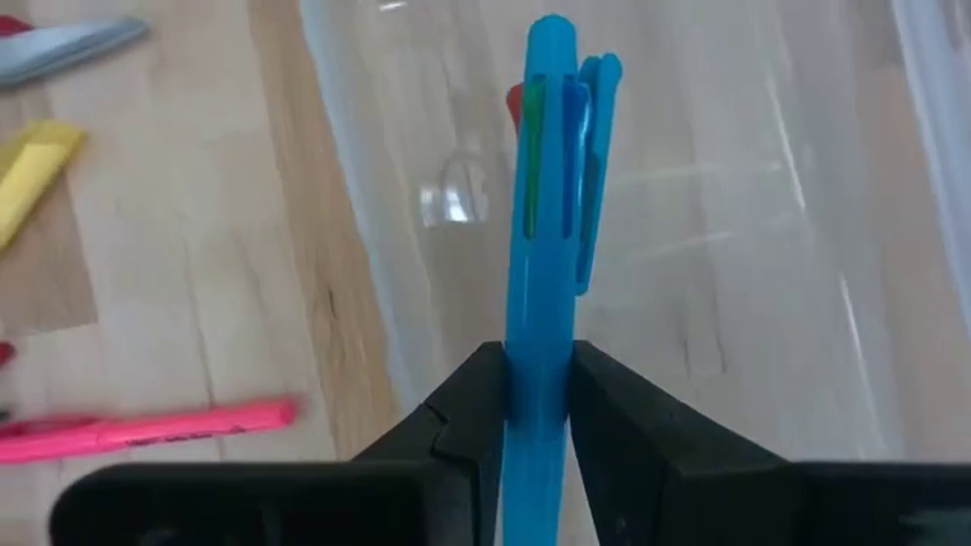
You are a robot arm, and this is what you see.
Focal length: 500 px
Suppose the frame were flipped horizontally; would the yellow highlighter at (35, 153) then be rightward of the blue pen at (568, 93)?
Yes
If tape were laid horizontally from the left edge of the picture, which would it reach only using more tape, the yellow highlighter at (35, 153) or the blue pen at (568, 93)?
The blue pen
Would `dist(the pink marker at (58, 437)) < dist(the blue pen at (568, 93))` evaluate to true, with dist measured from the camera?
No
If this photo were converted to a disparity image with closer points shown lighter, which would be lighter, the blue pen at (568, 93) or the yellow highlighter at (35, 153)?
The blue pen
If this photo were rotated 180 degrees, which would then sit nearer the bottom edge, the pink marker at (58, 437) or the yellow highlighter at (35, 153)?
The yellow highlighter
